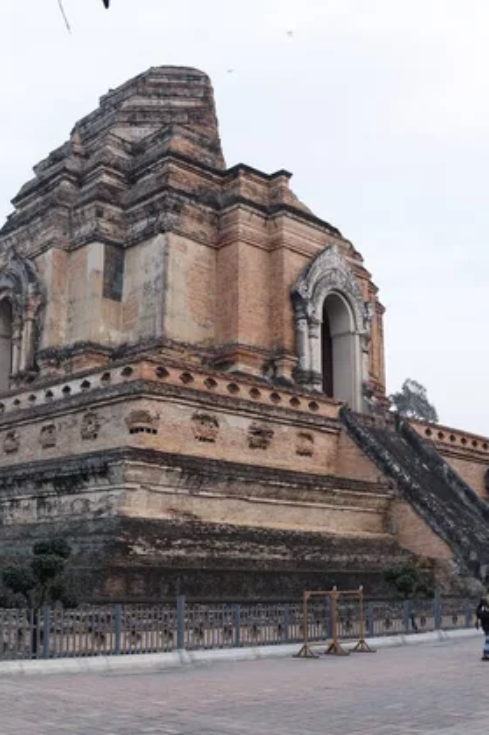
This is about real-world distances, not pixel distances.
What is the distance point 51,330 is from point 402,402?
2842cm

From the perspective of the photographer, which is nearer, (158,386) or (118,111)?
(158,386)

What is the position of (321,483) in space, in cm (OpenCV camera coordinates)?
(170, 255, 1861)

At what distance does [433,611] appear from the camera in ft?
52.4

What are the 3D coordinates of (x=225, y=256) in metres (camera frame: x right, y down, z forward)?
(-0.53, -3.01, 23.34)

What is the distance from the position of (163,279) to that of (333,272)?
5.48m

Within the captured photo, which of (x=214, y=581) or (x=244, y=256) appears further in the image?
(x=244, y=256)

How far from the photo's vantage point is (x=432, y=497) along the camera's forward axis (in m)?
19.8

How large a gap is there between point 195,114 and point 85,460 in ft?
47.8

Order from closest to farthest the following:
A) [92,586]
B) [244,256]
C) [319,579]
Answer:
1. [92,586]
2. [319,579]
3. [244,256]

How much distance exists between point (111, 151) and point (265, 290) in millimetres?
6017

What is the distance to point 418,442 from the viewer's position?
934 inches

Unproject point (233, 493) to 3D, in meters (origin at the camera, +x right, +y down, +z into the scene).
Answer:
(-0.21, 2.54, 16.98)

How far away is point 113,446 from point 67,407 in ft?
6.46

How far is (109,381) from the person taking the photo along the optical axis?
17.7 meters

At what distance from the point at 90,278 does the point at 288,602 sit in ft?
37.2

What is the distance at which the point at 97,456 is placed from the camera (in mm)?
15634

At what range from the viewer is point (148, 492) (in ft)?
50.3

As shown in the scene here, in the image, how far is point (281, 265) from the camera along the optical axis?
23.6m

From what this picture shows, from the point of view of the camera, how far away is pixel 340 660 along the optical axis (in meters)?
12.6

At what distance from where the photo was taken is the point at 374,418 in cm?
2318

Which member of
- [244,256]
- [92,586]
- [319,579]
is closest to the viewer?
[92,586]
